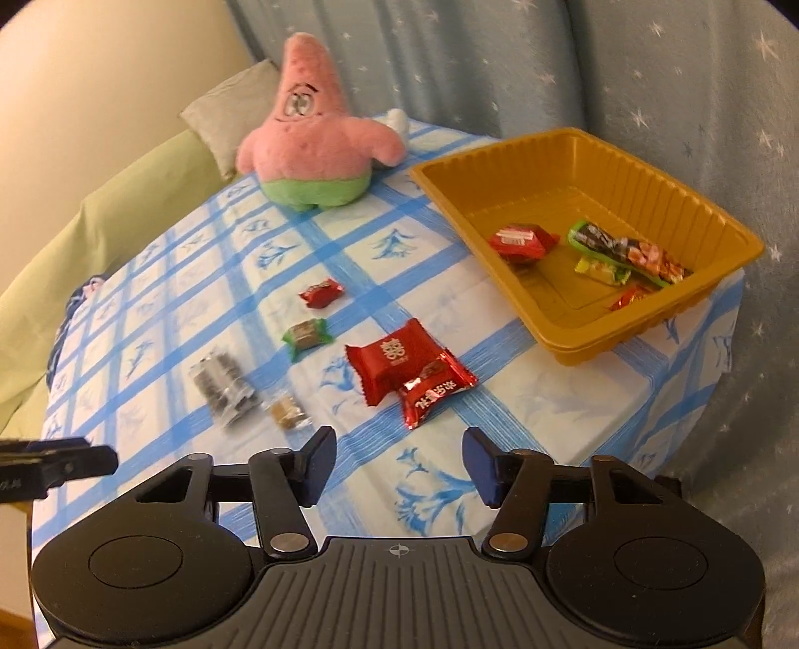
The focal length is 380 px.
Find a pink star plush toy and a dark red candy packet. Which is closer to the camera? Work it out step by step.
Pink star plush toy: pixel (312, 154), depth ≈ 39.4 cm
Dark red candy packet: pixel (395, 359), depth ≈ 24.7 cm
Compare the depths: 24.7 < 39.4
Answer: dark red candy packet
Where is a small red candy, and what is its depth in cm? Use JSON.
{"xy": [317, 296], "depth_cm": 33.5}
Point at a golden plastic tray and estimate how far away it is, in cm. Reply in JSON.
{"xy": [553, 178], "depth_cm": 36.9}
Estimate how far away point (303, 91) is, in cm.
37.8
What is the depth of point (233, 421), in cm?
28.9
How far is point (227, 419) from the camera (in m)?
0.279
